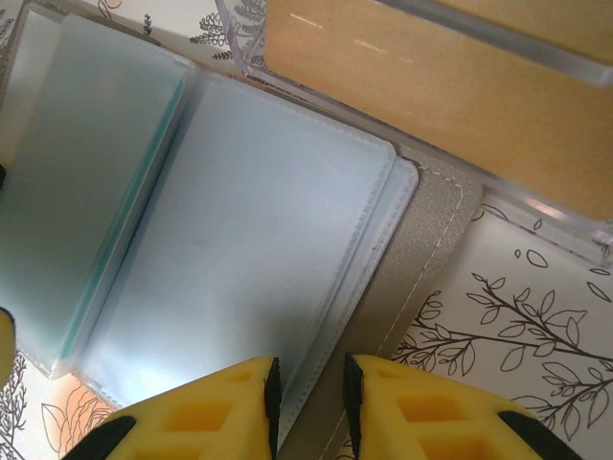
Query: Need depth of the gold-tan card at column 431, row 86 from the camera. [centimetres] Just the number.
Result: 8
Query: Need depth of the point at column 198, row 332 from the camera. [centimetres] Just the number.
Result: 10
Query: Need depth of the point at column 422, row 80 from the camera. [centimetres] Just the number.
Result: 8
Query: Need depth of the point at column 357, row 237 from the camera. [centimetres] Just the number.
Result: 9
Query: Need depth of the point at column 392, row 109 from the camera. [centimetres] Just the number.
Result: 9
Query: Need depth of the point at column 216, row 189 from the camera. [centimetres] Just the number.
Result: 10
